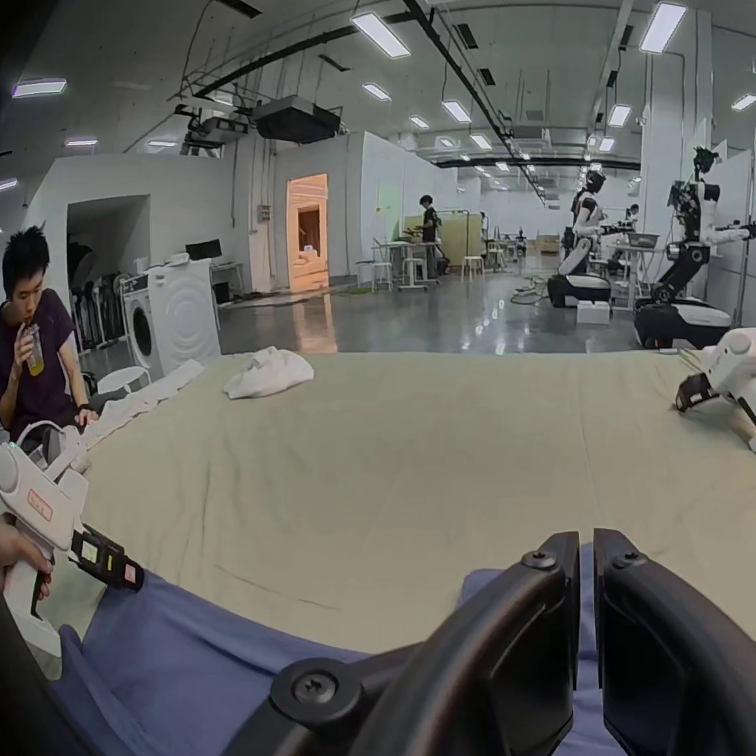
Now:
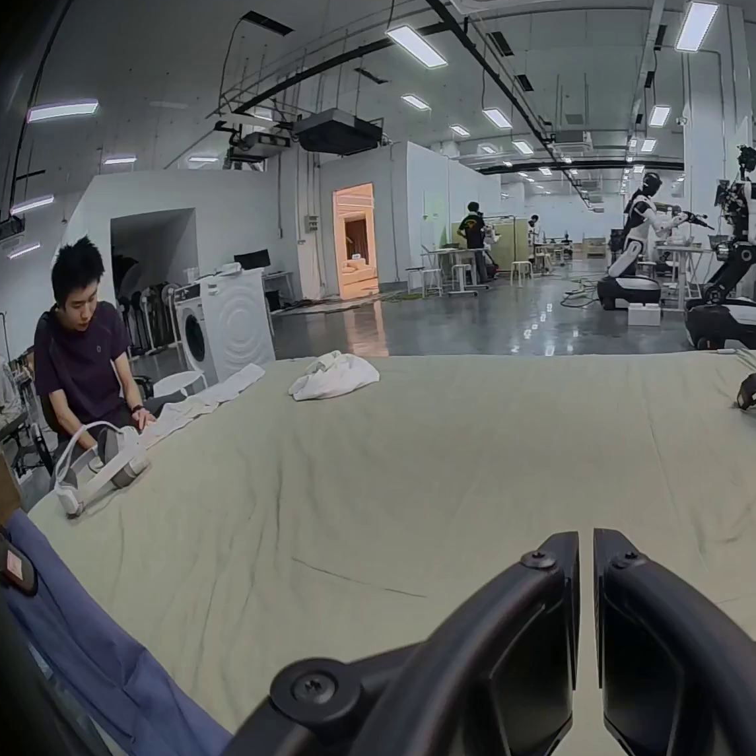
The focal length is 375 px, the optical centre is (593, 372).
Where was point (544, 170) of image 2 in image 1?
[501, 165]
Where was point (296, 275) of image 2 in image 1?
[246, 266]
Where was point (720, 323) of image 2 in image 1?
[668, 323]
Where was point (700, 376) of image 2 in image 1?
[639, 376]
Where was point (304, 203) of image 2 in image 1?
[258, 191]
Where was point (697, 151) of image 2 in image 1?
[655, 152]
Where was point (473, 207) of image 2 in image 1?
[426, 201]
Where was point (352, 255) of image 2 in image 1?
[304, 246]
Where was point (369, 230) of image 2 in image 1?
[322, 222]
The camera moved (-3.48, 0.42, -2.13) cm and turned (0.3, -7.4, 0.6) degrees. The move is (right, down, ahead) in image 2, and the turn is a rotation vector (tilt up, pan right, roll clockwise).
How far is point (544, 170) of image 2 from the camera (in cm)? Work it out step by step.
Same point in image 1: (501, 165)
Lens distortion: too large to triangulate
Depth by eye ≈ 666.3 cm
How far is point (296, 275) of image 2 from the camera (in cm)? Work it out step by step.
Same point in image 1: (246, 266)
Lens distortion: too large to triangulate
Depth by eye ≈ 551.5 cm
